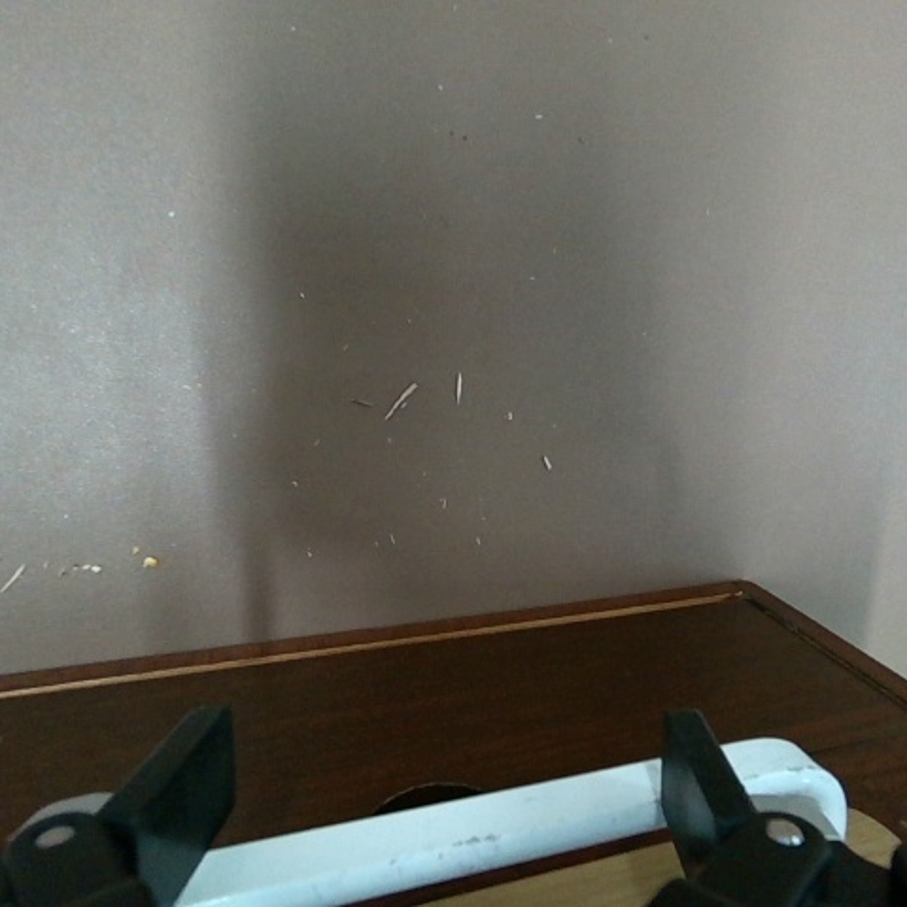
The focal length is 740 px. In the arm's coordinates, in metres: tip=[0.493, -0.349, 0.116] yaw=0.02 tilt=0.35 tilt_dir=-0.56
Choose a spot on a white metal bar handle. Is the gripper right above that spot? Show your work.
White metal bar handle: at (454, 845)
Where the gripper would land: (451, 738)
Gap right in the picture ≈ -0.008 m
Gap up in the picture ≈ 0.002 m
Picture right, in the arm's axes = (cos(yaw), sin(yaw)) = (cos(0.02), sin(0.02)) = (1.000, 0.020)
Picture up, in the arm's axes = (-sin(yaw), cos(yaw)) = (-0.020, 1.000)
Move = gap right * picture right + gap up * picture up = -0.008 * (1.000, 0.020) + 0.002 * (-0.020, 1.000) = (-0.008, 0.002) m
Target = tip + move = (0.493, -0.349) + (-0.008, 0.002) = (0.485, -0.347) m
Length of the move = sqrt((-0.008)^2 + 0.002^2) = 0.008 m
Lined up (within 0.02 m)? 0.008 < 0.02, so yes
